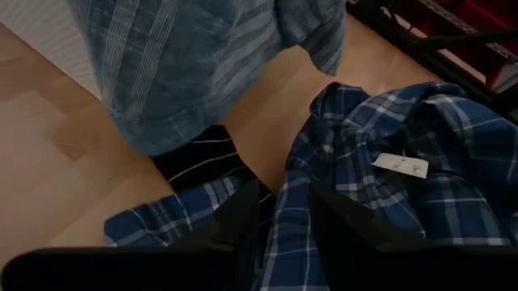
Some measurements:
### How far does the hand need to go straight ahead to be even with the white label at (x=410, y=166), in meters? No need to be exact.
0.08

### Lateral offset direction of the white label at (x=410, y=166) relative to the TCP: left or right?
right

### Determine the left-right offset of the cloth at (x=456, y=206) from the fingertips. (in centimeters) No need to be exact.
12 to the right

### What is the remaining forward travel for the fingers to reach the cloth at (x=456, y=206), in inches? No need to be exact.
2

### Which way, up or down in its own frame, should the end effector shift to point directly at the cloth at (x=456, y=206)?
down

